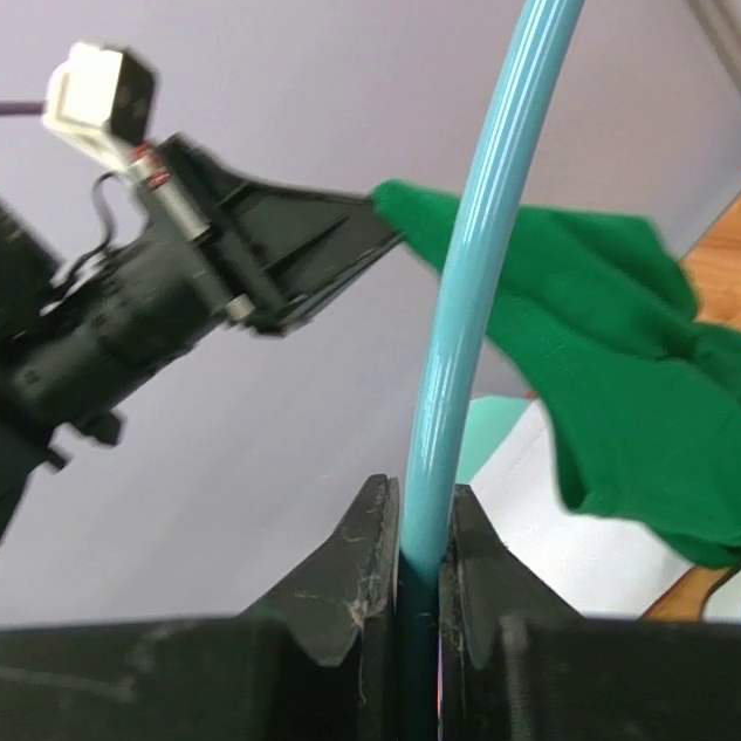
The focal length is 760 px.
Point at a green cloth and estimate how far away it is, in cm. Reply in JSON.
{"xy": [704, 446], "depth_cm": 40.3}
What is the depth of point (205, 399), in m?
0.76
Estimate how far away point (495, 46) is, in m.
0.75
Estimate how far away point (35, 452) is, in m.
0.37
